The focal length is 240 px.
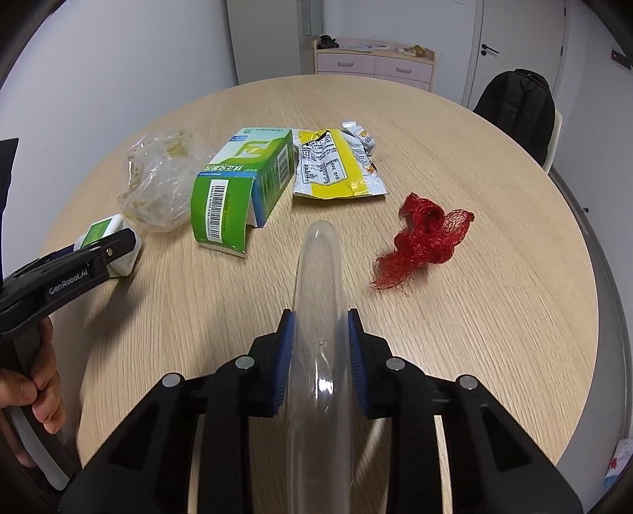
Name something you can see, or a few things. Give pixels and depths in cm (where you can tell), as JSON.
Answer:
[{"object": "chair", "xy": [555, 140]}, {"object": "green carton", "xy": [241, 182], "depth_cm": 13.8}, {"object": "pink cabinet", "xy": [368, 59], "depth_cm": 115.3}, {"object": "yellow wrapper", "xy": [332, 166], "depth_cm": 19.0}, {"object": "red net", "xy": [423, 233]}, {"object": "long clear plastic tube", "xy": [319, 269]}]

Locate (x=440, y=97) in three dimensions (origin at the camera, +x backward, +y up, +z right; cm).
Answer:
(-39.0, 34.2, 25.2)

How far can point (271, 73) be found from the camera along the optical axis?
3.345 ft

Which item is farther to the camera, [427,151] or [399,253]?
[427,151]

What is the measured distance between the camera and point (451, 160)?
0.745ft

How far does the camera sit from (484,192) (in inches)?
7.67

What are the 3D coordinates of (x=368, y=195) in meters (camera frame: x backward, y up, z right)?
(-0.180, 0.047, 0.036)

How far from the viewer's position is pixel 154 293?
0.144m

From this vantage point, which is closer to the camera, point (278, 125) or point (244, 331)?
point (244, 331)

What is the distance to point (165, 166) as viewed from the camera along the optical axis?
0.434 feet

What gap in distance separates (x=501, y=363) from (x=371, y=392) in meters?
0.103

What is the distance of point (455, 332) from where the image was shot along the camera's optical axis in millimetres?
121

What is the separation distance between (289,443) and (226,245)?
121 mm

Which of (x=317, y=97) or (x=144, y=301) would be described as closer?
(x=144, y=301)

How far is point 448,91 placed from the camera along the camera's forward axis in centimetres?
150.1

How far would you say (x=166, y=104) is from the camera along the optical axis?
712 millimetres

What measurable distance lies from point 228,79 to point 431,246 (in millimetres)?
1504
